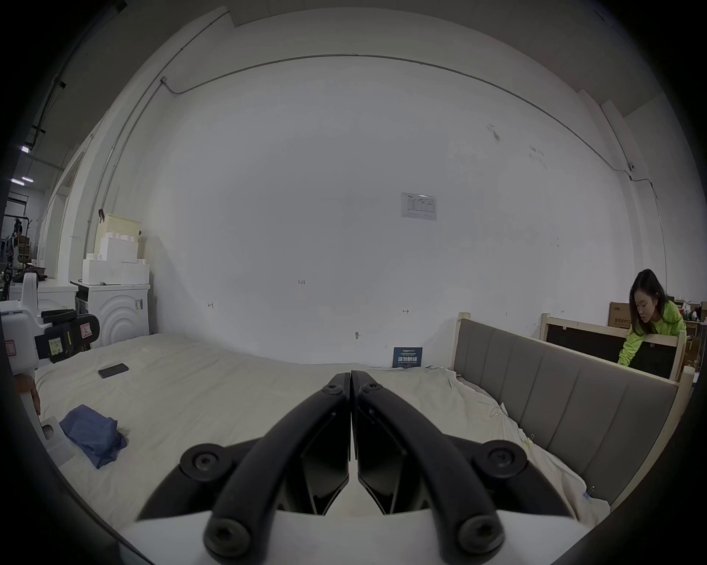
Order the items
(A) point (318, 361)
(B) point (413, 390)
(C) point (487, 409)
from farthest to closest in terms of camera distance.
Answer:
(A) point (318, 361)
(B) point (413, 390)
(C) point (487, 409)

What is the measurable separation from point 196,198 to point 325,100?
1.229m

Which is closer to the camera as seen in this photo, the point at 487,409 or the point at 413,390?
the point at 487,409

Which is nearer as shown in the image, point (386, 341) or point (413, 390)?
point (413, 390)

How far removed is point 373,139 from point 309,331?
4.302 feet

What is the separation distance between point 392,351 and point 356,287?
1.425 feet

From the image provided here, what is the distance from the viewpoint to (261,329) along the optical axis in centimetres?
118.2

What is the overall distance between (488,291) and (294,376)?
1.258 m

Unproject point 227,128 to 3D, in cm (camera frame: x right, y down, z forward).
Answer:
(-102.8, -126.3, 118.8)

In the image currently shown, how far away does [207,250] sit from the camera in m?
1.189

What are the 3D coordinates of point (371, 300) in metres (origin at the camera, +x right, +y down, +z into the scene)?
(0.101, 0.098, 1.188)

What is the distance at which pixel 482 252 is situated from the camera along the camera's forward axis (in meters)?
1.191

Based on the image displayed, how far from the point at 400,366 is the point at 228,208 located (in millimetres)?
1510

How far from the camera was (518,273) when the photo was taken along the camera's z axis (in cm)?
118.8

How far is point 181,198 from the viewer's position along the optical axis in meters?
1.191

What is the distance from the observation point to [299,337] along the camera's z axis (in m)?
1.181

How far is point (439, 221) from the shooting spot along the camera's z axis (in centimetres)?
119.3

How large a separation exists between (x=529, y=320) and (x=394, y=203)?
51.05 inches

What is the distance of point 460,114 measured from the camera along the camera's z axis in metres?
1.203

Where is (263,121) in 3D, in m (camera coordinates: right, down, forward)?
(-0.692, -1.236, 1.190)

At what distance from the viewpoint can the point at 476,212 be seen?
119.4cm

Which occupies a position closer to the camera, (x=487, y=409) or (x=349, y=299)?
(x=487, y=409)

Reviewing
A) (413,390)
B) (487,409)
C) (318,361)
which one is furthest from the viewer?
(318,361)
